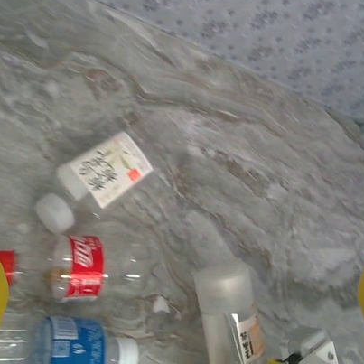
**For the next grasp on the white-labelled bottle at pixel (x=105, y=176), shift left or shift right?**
left

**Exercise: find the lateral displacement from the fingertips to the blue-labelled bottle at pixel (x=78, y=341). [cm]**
8.5 cm left, more or less.

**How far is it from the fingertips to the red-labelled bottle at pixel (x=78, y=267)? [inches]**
My estimate: 9.9 in.

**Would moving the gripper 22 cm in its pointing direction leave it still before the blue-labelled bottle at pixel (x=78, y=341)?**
no

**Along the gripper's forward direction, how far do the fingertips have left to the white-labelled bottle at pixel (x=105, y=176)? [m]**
Around 0.255 m forward.

